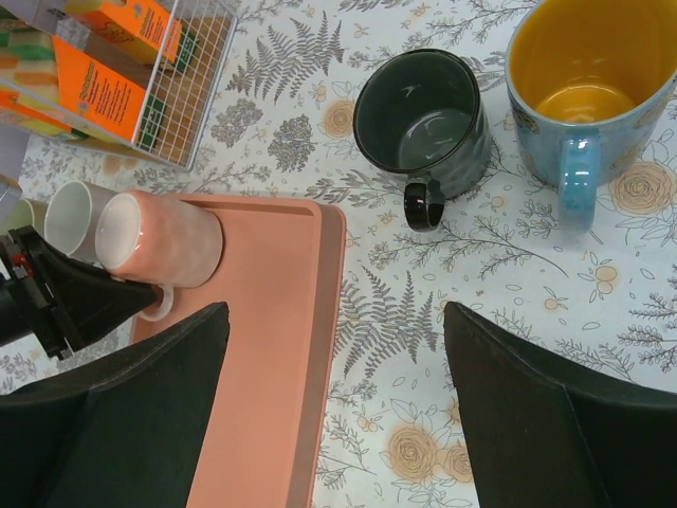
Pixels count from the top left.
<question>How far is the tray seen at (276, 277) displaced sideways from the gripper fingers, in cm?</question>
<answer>left 6.0</answer>
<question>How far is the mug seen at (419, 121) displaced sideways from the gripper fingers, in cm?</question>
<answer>right 7.0</answer>
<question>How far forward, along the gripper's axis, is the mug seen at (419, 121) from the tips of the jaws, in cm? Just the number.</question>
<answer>24.2</answer>
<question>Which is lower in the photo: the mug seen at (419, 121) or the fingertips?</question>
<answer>the fingertips</answer>
